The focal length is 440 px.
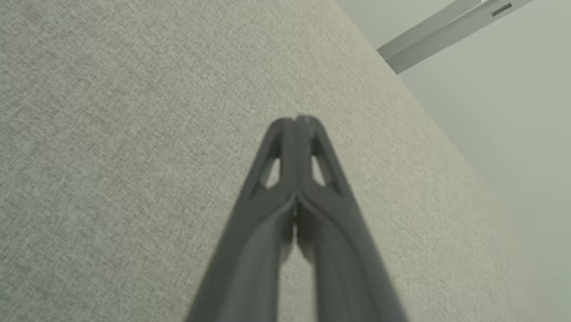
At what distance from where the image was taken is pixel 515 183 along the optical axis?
3.332 feet

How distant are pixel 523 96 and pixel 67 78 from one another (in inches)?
34.70

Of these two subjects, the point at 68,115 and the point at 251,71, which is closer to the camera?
the point at 68,115

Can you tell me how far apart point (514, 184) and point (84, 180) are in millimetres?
1035

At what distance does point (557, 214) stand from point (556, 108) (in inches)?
12.55

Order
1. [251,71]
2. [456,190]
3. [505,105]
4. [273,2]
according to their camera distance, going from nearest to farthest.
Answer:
[251,71] → [273,2] → [456,190] → [505,105]

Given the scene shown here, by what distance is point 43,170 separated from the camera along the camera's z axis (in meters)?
0.17

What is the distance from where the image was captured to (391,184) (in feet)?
1.20

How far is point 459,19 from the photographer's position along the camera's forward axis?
30.27 inches

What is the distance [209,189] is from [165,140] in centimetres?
3.3

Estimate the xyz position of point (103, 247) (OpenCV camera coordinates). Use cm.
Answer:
(-7.3, 3.4, 17.9)

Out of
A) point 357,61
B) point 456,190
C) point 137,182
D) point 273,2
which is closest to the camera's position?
point 137,182

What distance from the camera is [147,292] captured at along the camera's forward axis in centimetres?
18.7

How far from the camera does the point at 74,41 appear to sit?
194 mm

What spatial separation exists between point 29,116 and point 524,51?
2.763 feet

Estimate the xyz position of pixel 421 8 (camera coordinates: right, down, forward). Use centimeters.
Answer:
(24.4, -27.3, 76.7)

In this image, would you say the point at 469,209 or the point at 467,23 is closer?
the point at 469,209

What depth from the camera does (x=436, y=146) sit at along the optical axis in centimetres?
50.4

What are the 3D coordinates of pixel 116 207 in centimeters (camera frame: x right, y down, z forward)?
(-7.1, 1.9, 18.6)

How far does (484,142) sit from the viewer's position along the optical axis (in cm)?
95.2

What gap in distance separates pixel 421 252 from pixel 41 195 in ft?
0.93

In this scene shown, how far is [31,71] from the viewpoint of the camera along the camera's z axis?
0.17 m
